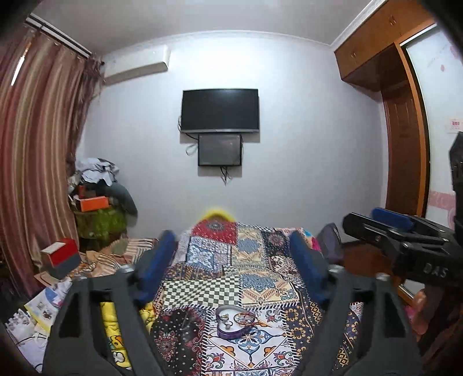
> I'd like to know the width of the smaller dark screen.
0.39m
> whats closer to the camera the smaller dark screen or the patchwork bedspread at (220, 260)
The patchwork bedspread
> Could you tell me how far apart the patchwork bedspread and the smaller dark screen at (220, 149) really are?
1.04m
